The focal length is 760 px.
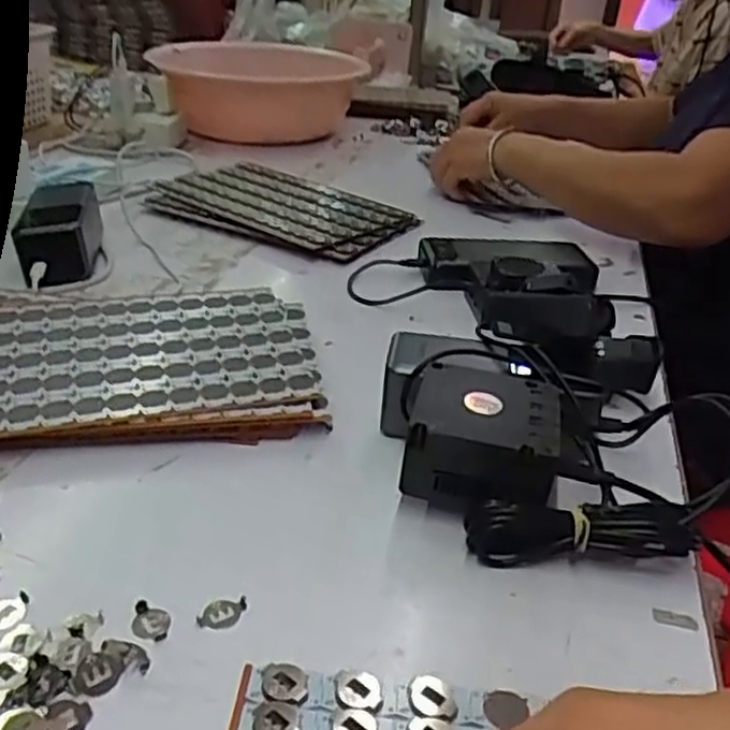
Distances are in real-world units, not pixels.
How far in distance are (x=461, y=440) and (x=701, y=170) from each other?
0.459 m

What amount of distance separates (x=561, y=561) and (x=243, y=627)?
6.33 inches

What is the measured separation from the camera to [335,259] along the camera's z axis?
71.6 centimetres

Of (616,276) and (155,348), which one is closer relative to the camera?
(155,348)

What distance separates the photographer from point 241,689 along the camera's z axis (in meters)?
0.310

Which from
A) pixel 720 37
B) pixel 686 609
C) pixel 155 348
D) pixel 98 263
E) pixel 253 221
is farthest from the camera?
pixel 720 37

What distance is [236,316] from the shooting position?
0.558 m

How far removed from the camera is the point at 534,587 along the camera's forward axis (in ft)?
1.212

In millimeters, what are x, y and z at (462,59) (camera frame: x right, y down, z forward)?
(227, -715, 1782)

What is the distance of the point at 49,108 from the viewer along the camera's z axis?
1.134m

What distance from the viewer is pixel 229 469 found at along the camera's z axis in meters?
0.439

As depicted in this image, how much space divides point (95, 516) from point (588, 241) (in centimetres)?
58.0

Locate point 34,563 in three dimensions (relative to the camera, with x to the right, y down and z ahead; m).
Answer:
(-0.158, 0.095, 0.364)

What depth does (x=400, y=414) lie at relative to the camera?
18.07 inches

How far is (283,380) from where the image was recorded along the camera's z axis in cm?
48.6

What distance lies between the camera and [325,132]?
46.39 inches

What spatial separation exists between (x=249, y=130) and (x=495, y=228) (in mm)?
464

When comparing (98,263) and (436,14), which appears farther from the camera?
(436,14)

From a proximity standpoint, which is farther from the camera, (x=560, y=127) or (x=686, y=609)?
(x=560, y=127)

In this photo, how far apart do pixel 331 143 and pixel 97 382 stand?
77.4cm

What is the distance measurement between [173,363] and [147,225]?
0.316m

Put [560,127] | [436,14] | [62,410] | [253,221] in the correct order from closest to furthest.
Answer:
1. [62,410]
2. [253,221]
3. [560,127]
4. [436,14]

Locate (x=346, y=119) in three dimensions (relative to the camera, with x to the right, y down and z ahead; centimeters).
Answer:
(-3.0, -39.2, 121.8)
